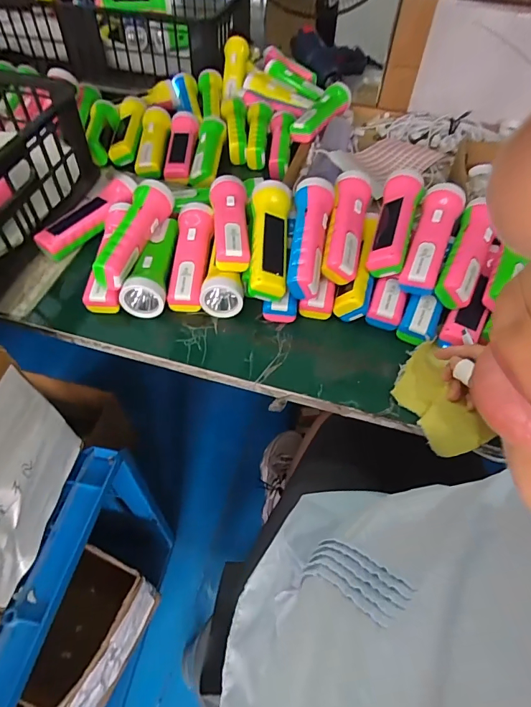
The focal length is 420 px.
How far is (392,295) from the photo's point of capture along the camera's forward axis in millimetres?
515

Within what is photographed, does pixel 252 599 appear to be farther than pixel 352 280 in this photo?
No

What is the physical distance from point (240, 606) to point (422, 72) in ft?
2.901

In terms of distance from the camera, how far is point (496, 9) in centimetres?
65.7

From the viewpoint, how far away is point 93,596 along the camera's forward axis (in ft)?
3.080

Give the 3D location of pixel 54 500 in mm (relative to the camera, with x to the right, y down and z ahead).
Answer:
(-280, 195, 552)

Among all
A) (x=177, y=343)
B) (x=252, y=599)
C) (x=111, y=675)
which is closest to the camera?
(x=252, y=599)

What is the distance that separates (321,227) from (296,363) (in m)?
0.177

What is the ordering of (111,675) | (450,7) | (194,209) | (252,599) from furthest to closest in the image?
(111,675) > (450,7) > (194,209) > (252,599)

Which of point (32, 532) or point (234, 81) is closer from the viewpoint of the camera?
point (32, 532)

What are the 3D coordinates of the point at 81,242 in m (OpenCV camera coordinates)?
(-0.261, -0.157, 0.590)

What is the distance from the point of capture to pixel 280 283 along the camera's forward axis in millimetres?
478

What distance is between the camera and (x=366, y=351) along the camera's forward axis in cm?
51.0

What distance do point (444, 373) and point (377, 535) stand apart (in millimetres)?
285

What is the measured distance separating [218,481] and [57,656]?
607 mm

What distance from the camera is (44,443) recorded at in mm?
499

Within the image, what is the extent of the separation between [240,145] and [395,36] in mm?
337

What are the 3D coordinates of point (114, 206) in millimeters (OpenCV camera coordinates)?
(-206, -202, 569)

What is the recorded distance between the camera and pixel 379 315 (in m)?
0.507

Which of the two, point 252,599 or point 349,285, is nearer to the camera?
point 252,599

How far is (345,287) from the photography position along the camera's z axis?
0.527 metres

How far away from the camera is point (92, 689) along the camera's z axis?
28.63 inches

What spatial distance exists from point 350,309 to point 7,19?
3.336 feet
